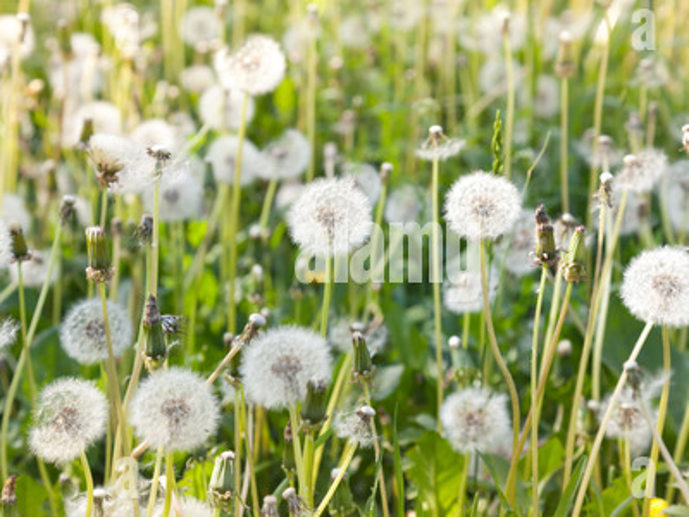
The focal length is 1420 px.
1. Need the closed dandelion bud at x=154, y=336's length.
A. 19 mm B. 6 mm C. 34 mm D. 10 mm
C. 34 mm
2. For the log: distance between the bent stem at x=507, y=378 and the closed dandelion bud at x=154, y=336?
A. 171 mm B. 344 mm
A. 171 mm
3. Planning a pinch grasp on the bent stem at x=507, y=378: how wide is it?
4 mm
